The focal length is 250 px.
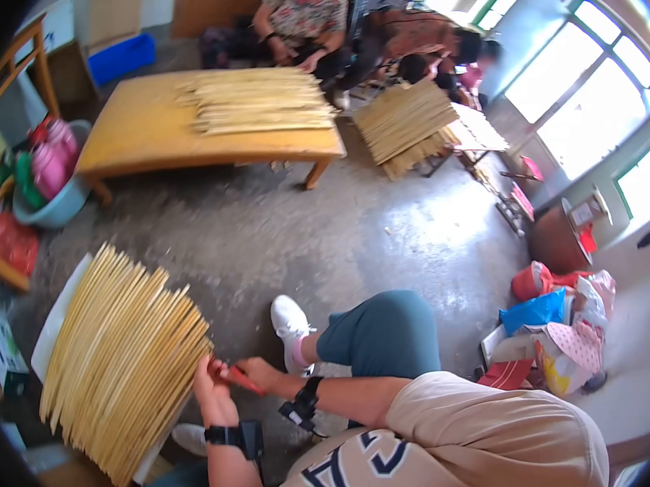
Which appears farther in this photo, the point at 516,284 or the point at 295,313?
the point at 516,284

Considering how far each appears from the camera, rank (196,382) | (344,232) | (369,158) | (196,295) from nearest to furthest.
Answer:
(196,382), (196,295), (344,232), (369,158)

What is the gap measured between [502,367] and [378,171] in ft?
3.566

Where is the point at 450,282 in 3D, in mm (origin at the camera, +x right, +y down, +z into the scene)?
(576, 182, 1043)

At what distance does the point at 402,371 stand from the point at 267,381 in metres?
0.236

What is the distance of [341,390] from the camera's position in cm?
34.9

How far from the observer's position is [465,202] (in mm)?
1393

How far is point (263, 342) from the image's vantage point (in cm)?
70.5

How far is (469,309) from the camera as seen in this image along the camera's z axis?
101.9 cm

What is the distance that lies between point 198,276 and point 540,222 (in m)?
2.324

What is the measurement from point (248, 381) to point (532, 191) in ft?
8.941

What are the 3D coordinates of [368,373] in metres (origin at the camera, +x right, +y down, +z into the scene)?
(0.071, 0.219, 0.375)

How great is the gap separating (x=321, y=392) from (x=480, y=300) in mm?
1073

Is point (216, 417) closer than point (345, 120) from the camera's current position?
Yes

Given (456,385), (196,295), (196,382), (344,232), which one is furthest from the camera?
(344,232)

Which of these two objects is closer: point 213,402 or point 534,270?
point 213,402

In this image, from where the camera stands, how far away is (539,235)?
147.5 centimetres

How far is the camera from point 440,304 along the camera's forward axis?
0.984m

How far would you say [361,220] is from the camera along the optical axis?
1.018 m

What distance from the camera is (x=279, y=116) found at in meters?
0.754

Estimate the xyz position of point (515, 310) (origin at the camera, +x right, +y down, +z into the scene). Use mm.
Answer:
(959, 343, 960)

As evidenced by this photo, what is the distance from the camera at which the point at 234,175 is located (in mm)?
929

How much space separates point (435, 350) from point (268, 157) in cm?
69.2
